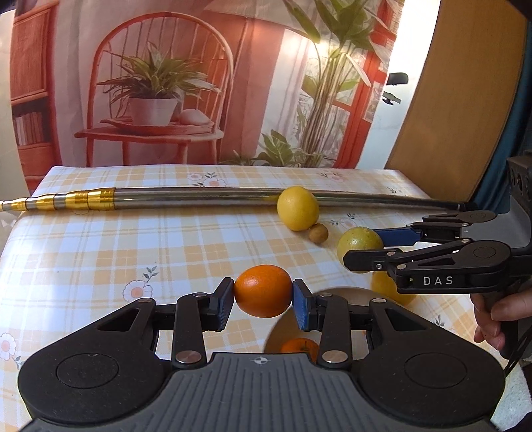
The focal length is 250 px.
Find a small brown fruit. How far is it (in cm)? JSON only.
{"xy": [318, 233], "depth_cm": 32.5}
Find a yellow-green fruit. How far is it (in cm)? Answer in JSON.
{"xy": [359, 237], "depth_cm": 22.0}
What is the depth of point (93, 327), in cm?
6.3
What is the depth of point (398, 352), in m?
0.06
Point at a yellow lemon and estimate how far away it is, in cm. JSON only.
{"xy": [298, 209], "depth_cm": 31.9}
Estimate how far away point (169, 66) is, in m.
0.53
